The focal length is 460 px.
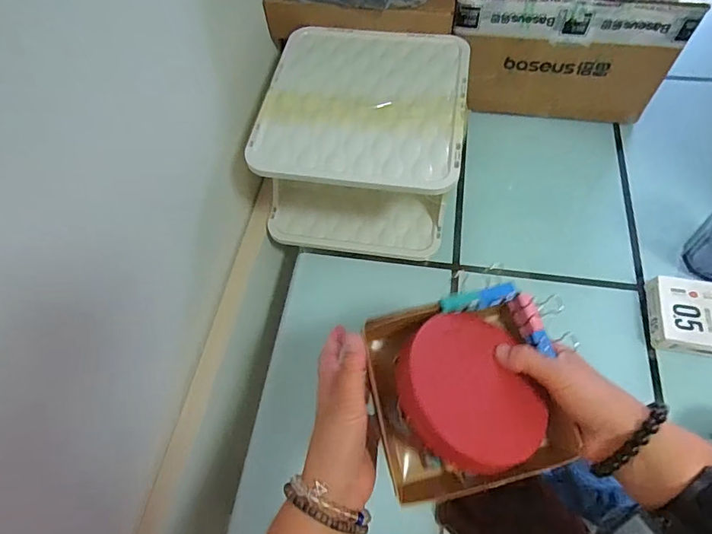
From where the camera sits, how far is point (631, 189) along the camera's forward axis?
2.184 feet

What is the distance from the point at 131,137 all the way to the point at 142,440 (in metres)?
0.309

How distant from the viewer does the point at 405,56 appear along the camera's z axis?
0.592 metres

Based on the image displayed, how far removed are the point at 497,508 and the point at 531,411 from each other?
0.166m

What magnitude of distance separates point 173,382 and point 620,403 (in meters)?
0.441

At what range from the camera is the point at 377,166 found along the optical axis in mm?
504

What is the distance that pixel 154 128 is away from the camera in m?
0.469

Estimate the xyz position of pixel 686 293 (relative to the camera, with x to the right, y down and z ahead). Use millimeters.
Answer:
(387, 31, 539)

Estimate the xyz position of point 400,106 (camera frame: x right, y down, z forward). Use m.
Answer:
(0.053, -0.191, 0.546)

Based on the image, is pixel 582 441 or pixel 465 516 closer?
pixel 582 441

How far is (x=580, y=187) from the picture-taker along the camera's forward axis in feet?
2.201

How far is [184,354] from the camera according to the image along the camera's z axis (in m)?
0.535

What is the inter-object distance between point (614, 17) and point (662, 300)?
1.158 ft

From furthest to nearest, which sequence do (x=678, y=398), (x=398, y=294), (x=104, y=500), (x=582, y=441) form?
(x=398, y=294)
(x=678, y=398)
(x=104, y=500)
(x=582, y=441)

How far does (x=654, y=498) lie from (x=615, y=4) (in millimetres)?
552

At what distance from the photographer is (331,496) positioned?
12.34 inches

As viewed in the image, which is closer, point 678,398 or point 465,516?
point 465,516

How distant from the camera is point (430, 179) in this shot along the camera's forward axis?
492 millimetres

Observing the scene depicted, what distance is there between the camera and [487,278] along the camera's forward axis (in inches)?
23.99

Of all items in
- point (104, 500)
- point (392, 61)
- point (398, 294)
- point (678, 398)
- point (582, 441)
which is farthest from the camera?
point (398, 294)

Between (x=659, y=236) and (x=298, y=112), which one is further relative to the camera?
(x=659, y=236)

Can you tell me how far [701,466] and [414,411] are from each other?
0.604 feet

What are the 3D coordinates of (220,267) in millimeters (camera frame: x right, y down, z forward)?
(-172, 0, 589)
